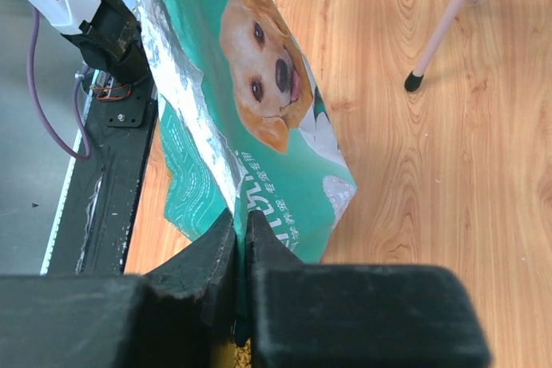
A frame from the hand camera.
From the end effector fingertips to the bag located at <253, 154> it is 3.3 cm.
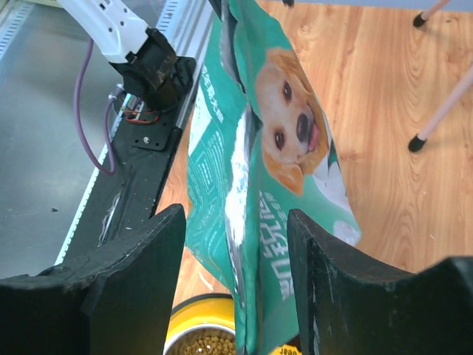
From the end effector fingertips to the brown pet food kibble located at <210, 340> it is 33.1 cm.
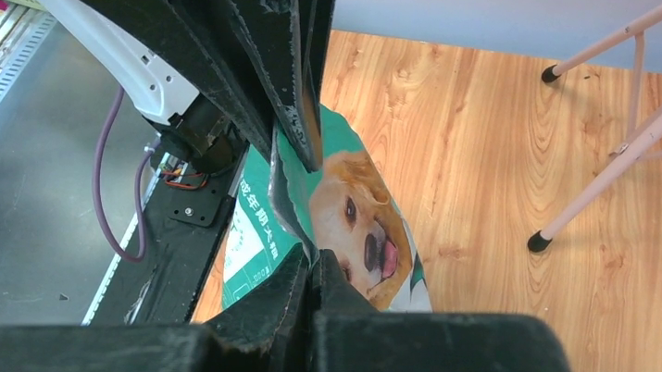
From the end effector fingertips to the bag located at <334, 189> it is 4.0 cm.
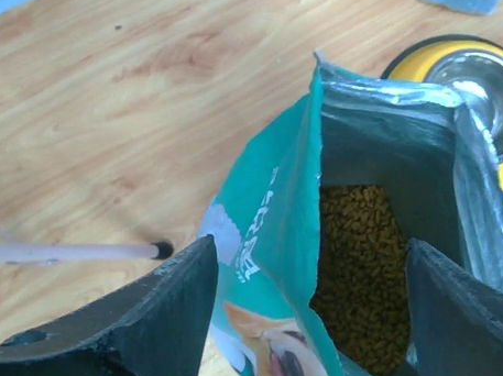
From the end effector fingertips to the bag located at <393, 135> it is 7.8 cm.
